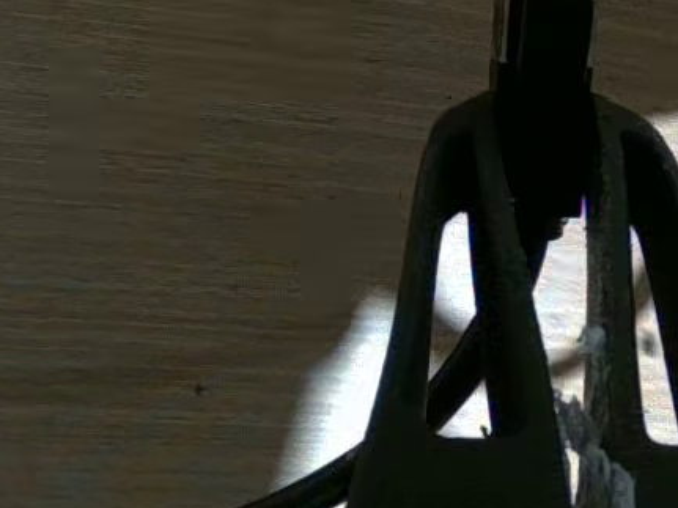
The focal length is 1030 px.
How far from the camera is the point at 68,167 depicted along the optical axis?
17.5 centimetres

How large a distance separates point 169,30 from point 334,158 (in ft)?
0.12

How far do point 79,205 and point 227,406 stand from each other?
4.6 cm

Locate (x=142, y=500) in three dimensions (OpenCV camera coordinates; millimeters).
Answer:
(-35, 45, 197)

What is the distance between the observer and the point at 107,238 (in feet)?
0.59

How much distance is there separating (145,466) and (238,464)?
0.02m

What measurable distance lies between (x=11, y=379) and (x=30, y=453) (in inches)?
0.59

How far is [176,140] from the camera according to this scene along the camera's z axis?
0.575 ft

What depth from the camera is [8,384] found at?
0.19m

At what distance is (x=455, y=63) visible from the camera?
0.17 m

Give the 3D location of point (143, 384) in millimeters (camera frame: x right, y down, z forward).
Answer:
(-34, 23, 190)

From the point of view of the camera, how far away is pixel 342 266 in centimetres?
18.5

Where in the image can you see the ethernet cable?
[541,54]

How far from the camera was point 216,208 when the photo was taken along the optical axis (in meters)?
0.18

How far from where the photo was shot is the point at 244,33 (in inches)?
6.70
